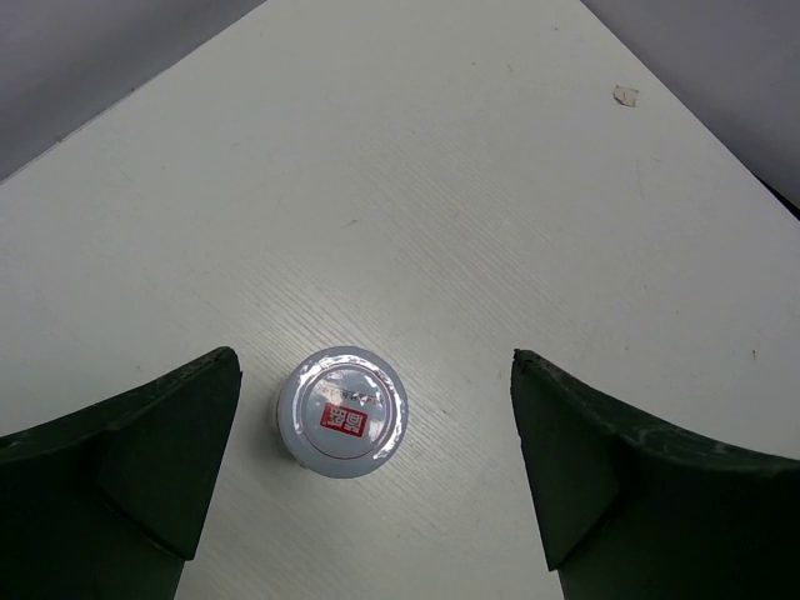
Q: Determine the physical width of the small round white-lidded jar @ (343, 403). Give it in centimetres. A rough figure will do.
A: 6
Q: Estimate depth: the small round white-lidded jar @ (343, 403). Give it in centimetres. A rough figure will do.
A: 23
